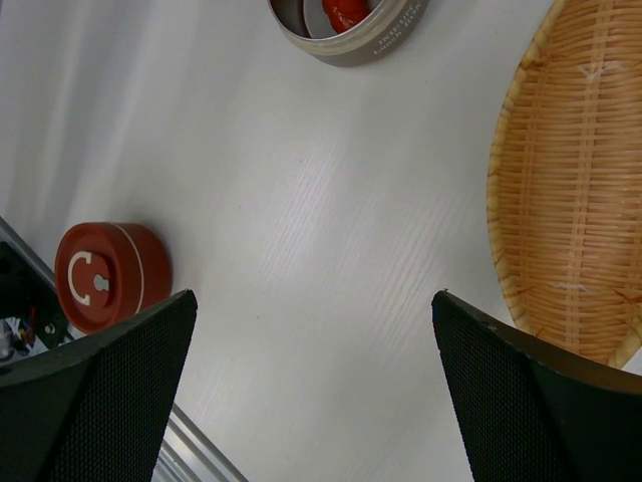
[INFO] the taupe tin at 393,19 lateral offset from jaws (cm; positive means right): 5.3
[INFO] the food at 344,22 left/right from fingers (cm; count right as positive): 2.2
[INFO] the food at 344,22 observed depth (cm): 28.3
